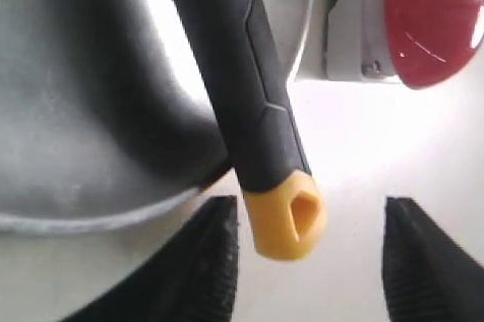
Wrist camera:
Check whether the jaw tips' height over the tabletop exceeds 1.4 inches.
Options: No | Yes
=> Yes
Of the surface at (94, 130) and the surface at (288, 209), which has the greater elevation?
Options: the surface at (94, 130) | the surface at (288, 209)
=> the surface at (288, 209)
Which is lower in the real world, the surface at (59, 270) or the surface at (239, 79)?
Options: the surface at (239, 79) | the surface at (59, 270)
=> the surface at (59, 270)
